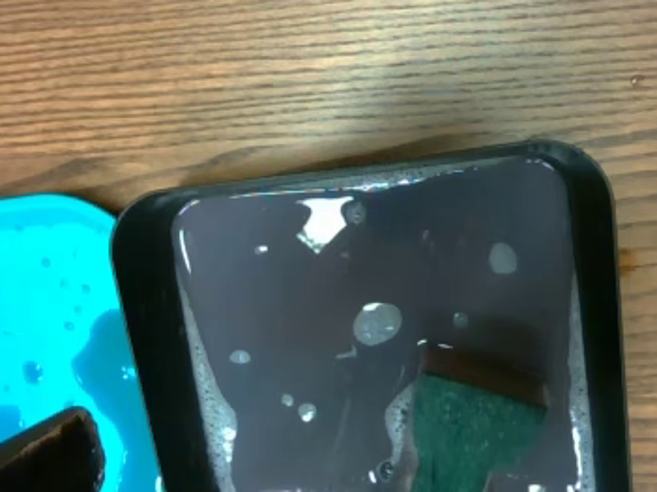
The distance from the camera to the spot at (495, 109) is 9.5 inches.
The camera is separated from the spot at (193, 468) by 10.9 inches.
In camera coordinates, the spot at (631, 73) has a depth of 9.0 inches.
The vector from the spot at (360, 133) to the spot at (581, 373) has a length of 5.5 inches.
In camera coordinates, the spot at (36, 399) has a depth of 12.0 inches.
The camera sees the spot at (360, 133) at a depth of 10.0 inches.
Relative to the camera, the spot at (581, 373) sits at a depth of 10.0 inches.
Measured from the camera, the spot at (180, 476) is 10.6 inches away.
